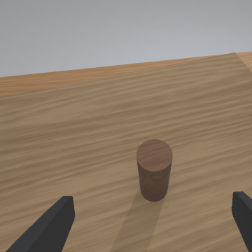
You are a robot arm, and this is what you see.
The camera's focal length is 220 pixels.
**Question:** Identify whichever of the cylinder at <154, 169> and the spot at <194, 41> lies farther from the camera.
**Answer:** the spot at <194, 41>

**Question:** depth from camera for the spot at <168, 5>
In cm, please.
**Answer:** 181.5 centimetres

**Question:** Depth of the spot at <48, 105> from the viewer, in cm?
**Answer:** 31.5 centimetres

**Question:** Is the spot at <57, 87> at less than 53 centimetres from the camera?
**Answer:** yes

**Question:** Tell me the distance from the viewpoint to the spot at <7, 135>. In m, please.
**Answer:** 0.291 metres

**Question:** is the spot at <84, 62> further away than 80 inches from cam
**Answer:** no

